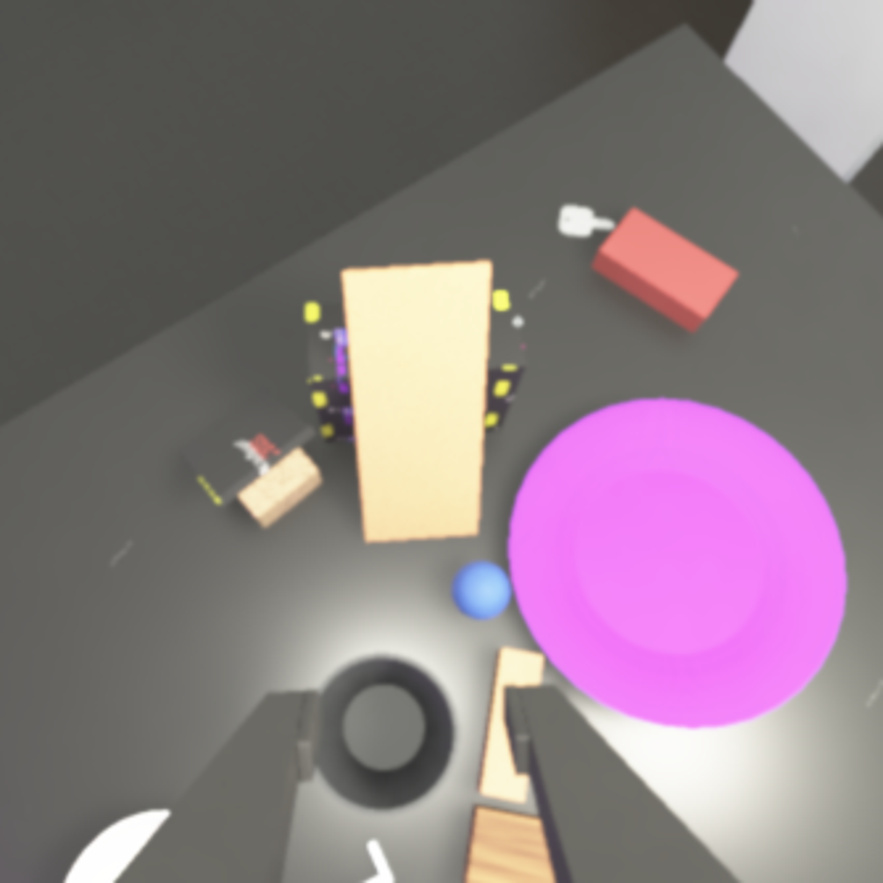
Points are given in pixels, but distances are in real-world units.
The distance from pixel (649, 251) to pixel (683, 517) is 21 cm.
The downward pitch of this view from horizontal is 71°.
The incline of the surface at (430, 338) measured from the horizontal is 57°.
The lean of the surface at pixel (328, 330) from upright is 90°.
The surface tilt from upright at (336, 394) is 0°.
